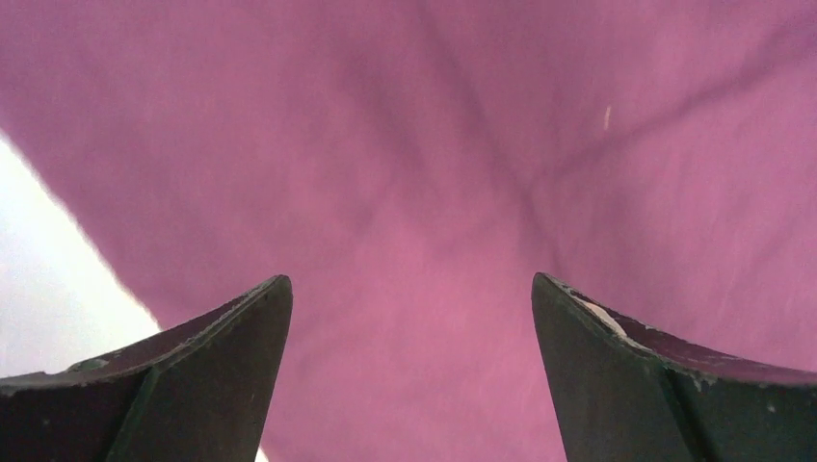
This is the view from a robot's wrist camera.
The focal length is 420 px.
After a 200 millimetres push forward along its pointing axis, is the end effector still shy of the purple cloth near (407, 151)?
No
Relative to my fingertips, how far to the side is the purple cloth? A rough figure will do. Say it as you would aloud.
Two millimetres left
